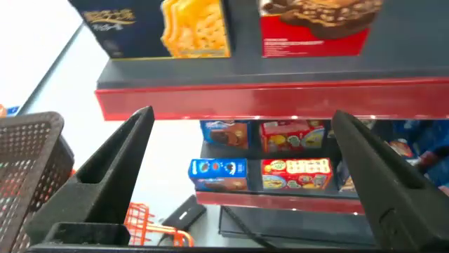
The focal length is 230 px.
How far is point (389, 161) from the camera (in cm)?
8.5
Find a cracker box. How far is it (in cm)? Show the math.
Position in the image: (311, 27)
Edge pixels: (261, 28), (368, 28)
Apparent size = 368 − 261 = 107 px
Real size ≈ 9.4 cm
Distance from the camera = focal length × real size ÷ apparent size = 230 × 9.4 ÷ 107 = 20.2 cm
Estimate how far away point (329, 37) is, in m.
0.21
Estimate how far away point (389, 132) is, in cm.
57.5
